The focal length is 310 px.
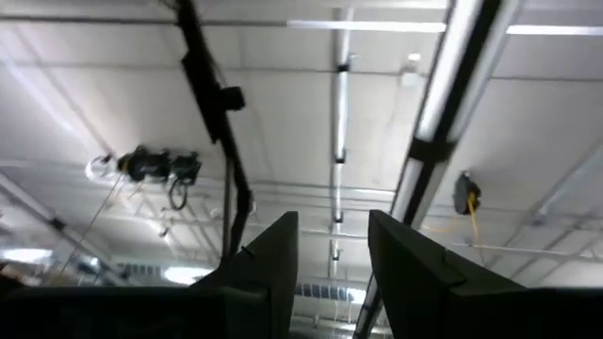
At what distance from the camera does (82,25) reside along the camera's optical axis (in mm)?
2094

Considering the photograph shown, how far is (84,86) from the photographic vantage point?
8.325 feet

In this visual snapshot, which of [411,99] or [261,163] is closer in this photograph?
[411,99]

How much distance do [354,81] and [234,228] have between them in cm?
170.5

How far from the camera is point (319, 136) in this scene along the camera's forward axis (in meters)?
2.83

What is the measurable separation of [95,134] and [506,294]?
358.5 cm

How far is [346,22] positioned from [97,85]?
2086 mm

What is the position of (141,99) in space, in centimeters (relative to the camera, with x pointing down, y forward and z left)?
(-61.1, 256.4, 136.7)

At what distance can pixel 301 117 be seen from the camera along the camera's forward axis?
8.831 feet

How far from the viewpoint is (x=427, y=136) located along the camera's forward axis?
1.56 meters

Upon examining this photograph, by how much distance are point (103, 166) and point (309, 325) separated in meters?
4.03

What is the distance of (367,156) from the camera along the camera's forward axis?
295.7 cm

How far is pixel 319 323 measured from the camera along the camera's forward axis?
5.23m

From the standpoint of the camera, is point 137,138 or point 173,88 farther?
point 137,138

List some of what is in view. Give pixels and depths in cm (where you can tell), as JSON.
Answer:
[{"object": "black beam", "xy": [212, 104], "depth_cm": 78.6}, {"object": "ceiling", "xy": [112, 85]}]

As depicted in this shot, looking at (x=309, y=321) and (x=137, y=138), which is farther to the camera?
(x=309, y=321)

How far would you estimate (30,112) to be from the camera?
2.78 meters

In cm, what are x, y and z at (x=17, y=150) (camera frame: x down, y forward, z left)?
(-22.0, 315.3, 299.4)
